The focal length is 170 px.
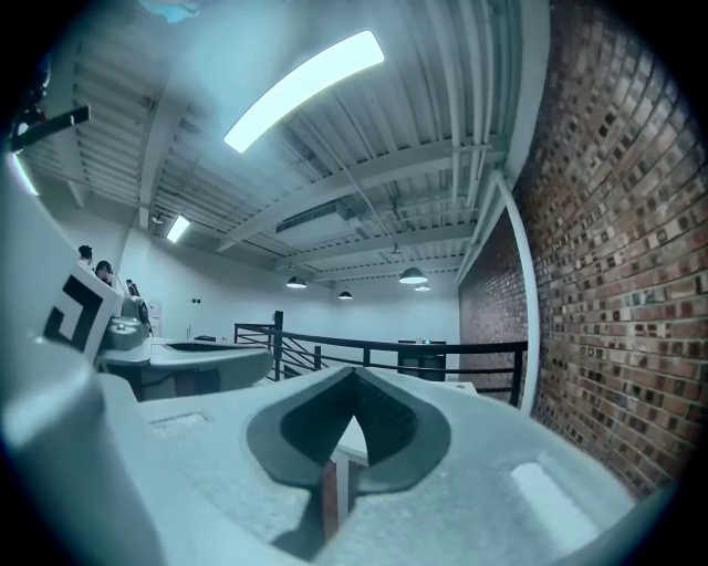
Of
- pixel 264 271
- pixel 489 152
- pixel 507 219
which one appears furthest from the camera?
pixel 264 271

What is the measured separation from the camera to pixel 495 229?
181.6 cm

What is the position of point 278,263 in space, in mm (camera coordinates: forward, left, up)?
(5005, 2444, 689)

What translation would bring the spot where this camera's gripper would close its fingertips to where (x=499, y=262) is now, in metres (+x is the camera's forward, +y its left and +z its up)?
(1.709, -1.911, 0.357)

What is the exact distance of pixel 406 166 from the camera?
144.5cm

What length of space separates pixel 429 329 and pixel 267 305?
18.419 feet

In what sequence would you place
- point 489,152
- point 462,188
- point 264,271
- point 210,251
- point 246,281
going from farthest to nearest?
point 264,271 → point 246,281 → point 210,251 → point 462,188 → point 489,152

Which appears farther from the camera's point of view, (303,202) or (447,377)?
(447,377)

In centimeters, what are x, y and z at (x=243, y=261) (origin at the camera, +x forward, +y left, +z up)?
(425.6, 318.6, 68.6)

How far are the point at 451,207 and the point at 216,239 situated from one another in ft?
17.06

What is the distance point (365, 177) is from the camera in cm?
165.2

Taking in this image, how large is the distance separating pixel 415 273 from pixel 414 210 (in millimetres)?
1070

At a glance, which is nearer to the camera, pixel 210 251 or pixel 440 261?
pixel 210 251

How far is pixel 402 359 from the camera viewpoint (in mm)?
6688

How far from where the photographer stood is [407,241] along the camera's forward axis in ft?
10.78

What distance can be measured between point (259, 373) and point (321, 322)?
22.582 ft

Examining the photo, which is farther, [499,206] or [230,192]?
[230,192]

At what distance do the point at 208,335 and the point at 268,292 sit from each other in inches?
84.33

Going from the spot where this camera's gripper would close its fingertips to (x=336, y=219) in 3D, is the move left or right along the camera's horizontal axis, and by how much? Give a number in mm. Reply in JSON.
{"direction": "left", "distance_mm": 275}

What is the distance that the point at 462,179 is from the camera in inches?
69.13

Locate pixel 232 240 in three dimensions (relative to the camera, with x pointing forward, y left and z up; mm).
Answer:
(3063, 2624, 964)

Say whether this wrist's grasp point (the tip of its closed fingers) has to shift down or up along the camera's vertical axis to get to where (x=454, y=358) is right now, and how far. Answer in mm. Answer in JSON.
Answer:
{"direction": "down", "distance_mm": 2758}

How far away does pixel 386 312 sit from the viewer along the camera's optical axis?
6.27 m

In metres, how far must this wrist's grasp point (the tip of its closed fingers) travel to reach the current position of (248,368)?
0.08

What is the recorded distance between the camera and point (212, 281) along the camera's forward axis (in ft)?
11.48

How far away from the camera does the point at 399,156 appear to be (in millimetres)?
1504

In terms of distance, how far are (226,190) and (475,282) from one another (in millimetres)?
4946
